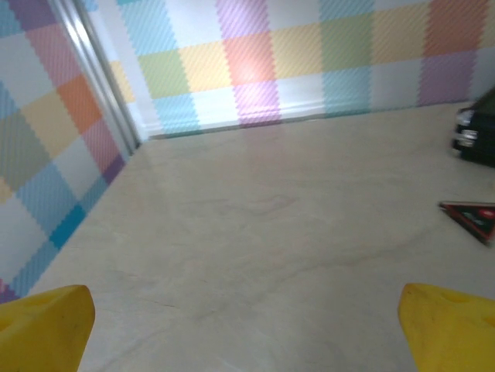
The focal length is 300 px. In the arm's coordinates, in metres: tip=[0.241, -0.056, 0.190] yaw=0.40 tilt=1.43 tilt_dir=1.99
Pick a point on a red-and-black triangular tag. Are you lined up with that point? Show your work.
Red-and-black triangular tag: pixel (472, 217)
Going straight down, the gripper lands: below the picture
Offset right in the picture ≈ 0.219 m
Offset up in the picture ≈ 0.189 m
Picture right, in the arm's axes = (cos(yaw), sin(yaw)) = (cos(0.40), sin(0.40)) = (0.921, 0.389)
Picture up, in the arm's axes = (-sin(yaw), cos(yaw)) = (-0.389, 0.921)
Move = offset right × picture right + offset up × picture up = 0.219 × (0.921, 0.389) + 0.189 × (-0.389, 0.921) = (0.128, 0.259) m
New position = tip + move = (0.241, -0.056) + (0.128, 0.259) = (0.369, 0.203) m
Length of the move = √(0.128² + 0.259²) = 0.289 m
Lined up (within 0.02 m)? 0.289 ≥ 0.02, so no
